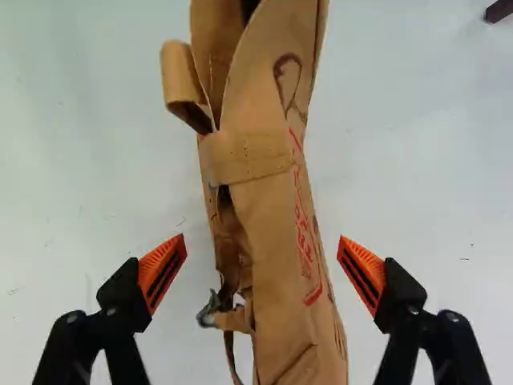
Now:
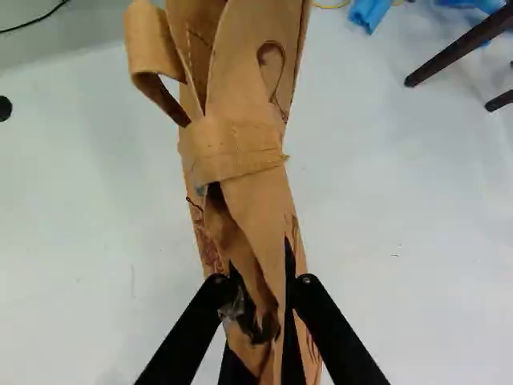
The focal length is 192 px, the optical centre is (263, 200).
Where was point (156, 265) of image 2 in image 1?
hidden
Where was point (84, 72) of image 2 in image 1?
out of view
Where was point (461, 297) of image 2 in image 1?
out of view
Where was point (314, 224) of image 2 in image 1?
[361, 216]
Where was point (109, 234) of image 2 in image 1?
[45, 228]
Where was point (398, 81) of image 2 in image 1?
[475, 15]
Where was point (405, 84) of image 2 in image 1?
[485, 19]
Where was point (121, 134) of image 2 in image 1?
[60, 67]
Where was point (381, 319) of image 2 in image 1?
hidden
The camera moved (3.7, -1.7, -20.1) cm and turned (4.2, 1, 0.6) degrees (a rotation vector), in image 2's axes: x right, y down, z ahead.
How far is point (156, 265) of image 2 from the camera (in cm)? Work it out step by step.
Same point in image 1: hidden, so can't triangulate
Estimated depth ≈ 51.6 cm
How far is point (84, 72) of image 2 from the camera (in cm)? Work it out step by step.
Same point in image 1: out of view, so can't triangulate
Estimated depth ≈ 50.8 cm
